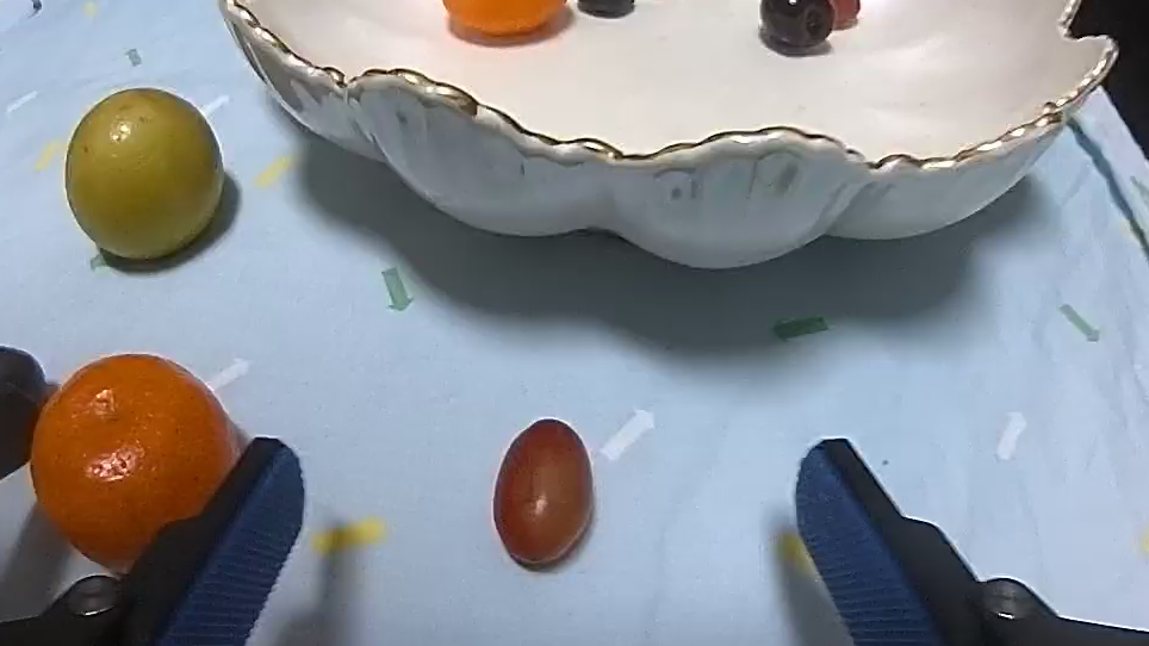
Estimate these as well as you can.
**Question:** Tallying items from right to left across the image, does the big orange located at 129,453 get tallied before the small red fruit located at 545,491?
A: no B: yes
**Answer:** A

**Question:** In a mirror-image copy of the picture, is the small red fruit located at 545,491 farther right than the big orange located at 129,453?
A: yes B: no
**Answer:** B

